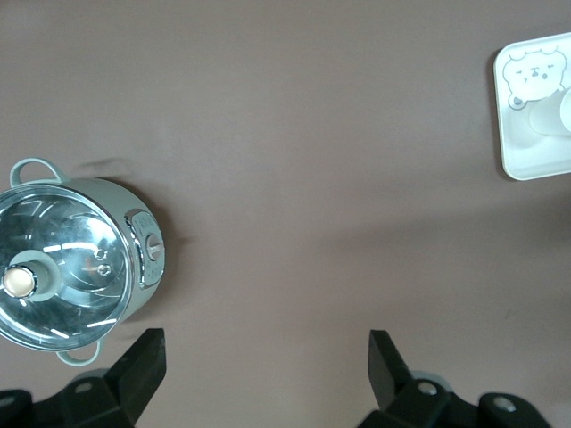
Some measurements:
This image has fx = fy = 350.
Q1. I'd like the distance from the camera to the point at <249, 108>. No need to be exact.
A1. 58 cm

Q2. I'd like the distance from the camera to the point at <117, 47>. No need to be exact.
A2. 57 cm

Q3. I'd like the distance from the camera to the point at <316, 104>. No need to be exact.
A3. 58 cm

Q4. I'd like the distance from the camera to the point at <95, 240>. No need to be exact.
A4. 55 cm

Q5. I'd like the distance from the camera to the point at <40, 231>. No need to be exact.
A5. 52 cm

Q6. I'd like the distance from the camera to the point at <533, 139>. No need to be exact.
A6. 57 cm

